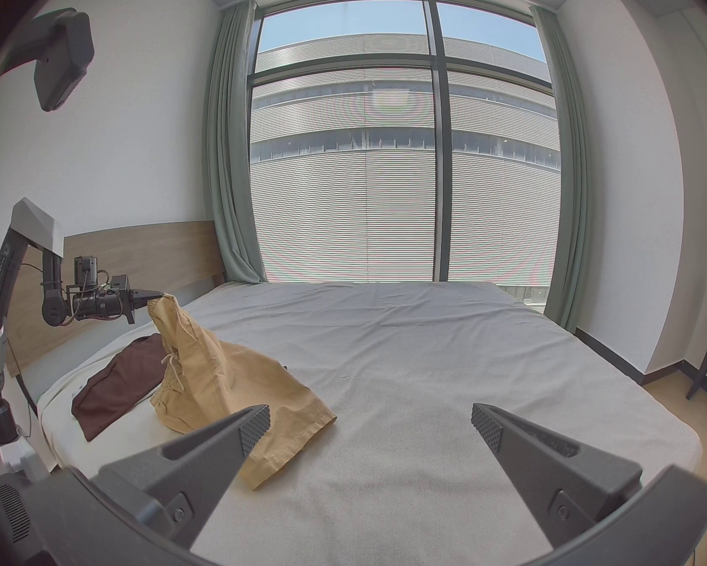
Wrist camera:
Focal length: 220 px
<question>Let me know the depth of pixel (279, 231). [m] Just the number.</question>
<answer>1.550</answer>
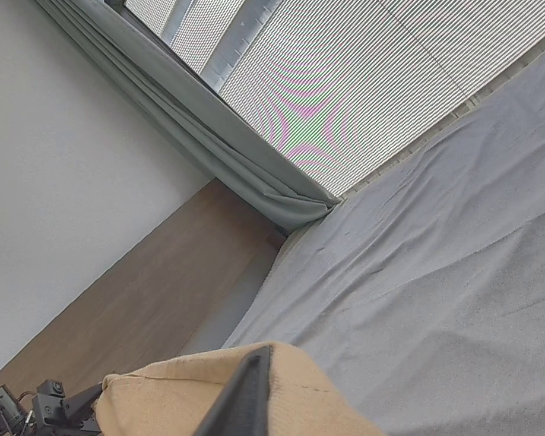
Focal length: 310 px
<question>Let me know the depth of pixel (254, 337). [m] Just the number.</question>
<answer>0.887</answer>
